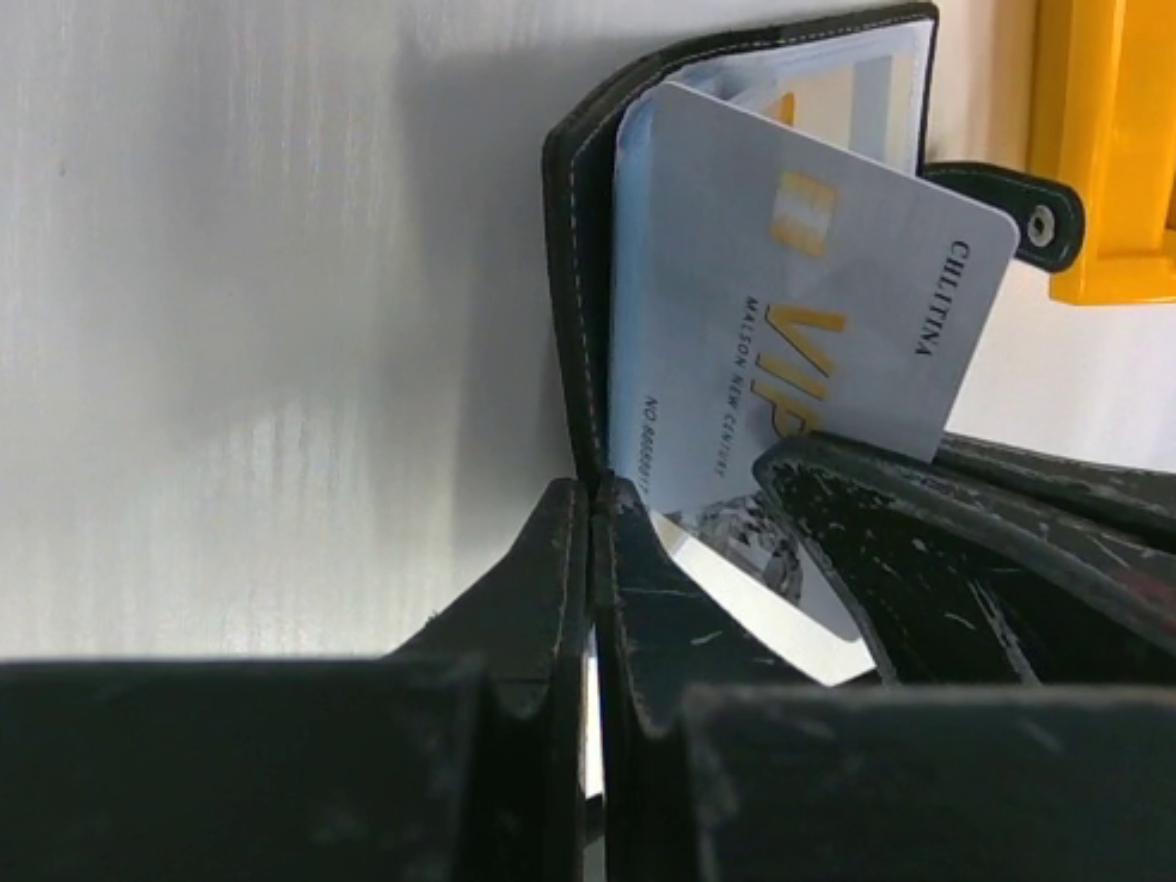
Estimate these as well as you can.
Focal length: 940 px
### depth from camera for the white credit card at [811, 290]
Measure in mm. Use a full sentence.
The white credit card at [811, 290] sits 126mm from the camera.

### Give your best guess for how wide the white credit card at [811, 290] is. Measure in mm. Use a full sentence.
The breadth of the white credit card at [811, 290] is about 48mm.

